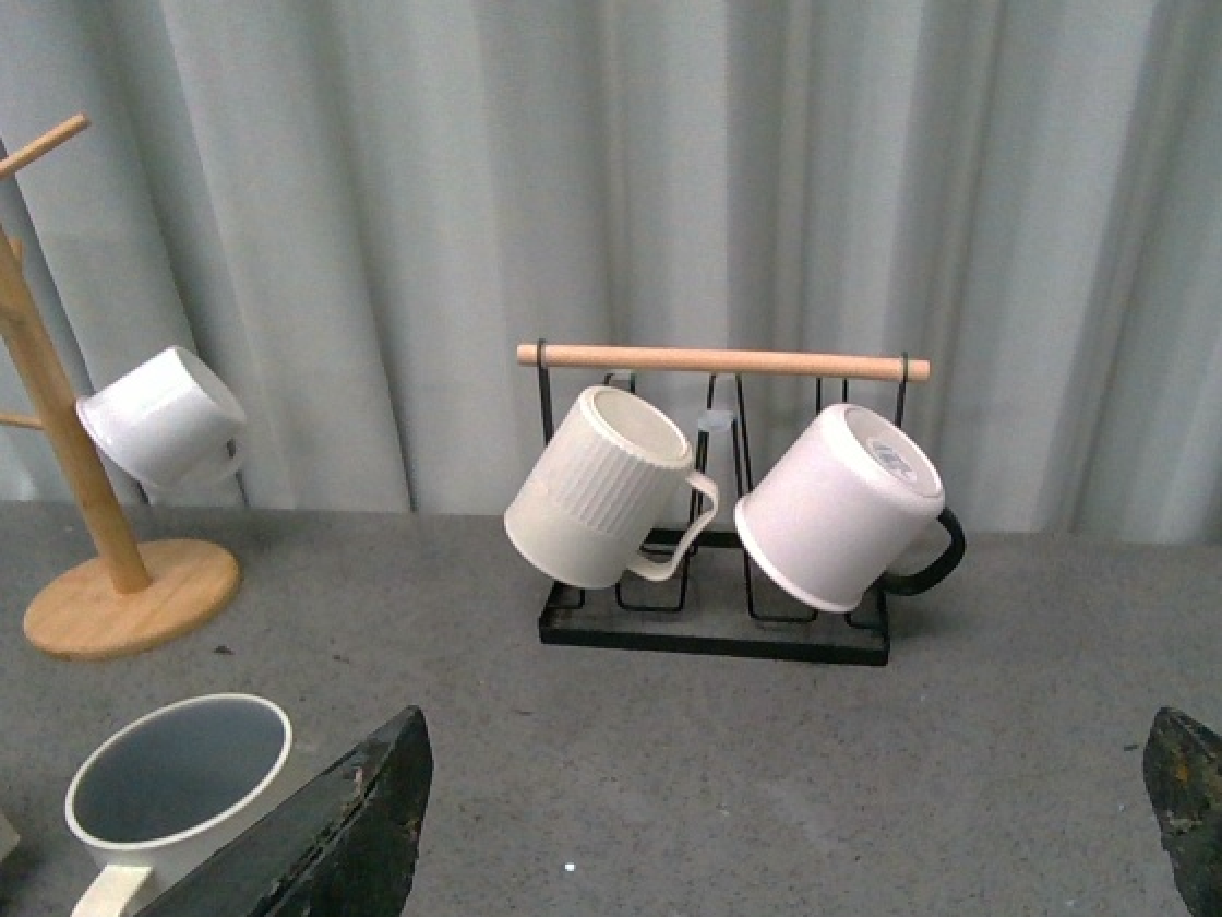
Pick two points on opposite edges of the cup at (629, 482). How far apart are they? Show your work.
Real span: about 11.5 cm
Edges: (565, 581), (670, 420)
Apparent span = sqrt((670 - 565)^2 + (581 - 420)^2) = 192 px
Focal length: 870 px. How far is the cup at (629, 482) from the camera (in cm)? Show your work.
Depth = focal length * real span / apparent span = 870 * 11.5 / 192 = 52.1 cm
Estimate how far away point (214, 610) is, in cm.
59.6
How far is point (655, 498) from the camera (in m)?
0.499
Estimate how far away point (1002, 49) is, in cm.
55.1
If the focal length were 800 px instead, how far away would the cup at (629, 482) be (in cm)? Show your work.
Depth = focal length * real span / apparent span = 800 * 11.5 / 192 = 47.9 cm
